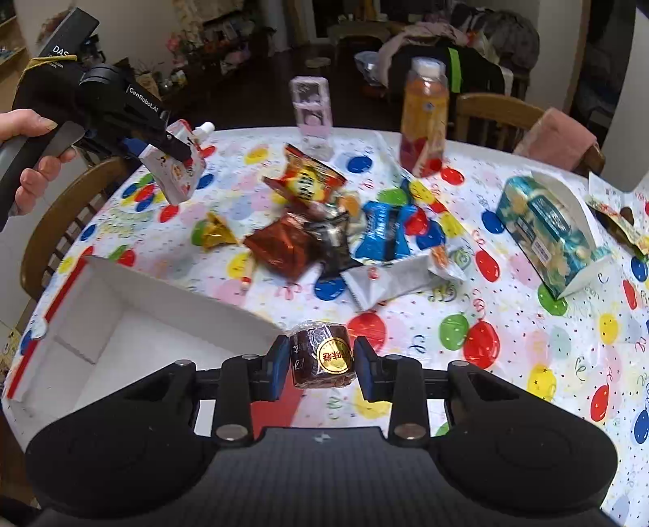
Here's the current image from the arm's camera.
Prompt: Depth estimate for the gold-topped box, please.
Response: gold-topped box not visible

Prompt: Estimate the true distance between pixel x=329, y=363 and the box at pixel x=122, y=324.
Response: approximately 344 mm

Prompt: Of the brown cake and pixel x=147, y=63, which lies nearer to the camera?
Response: the brown cake

